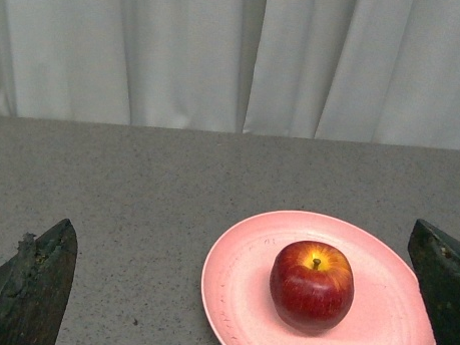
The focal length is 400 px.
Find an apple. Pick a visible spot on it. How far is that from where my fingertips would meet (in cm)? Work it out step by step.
Where the fingertips would meet: pixel (242, 232), depth ≈ 10.2 cm
Apple: pixel (310, 278), depth ≈ 35.4 cm
Ahead = object depth - fingertip depth = 35.4 - 10.2 = 25.2 cm
Right of the fingertips ≈ 8.6 cm
Down from the fingertips ≈ 8.7 cm
Distance = √(ahead² + right² + down²) = √(25.2² + 8.6² + 8.7²) = 28.0 cm
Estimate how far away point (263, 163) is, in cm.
64.2
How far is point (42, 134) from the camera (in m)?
0.680
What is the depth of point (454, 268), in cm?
8.2
